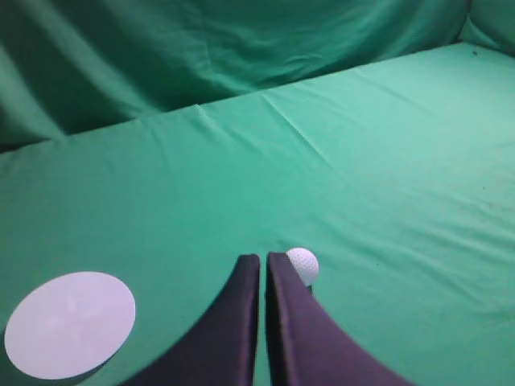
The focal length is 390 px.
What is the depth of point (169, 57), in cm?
74.3
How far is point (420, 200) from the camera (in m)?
0.516
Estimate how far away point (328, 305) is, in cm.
39.8
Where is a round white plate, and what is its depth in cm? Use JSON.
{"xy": [70, 325], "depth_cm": 39.2}
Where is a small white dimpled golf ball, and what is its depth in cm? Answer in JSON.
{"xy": [304, 261], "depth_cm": 39.8}
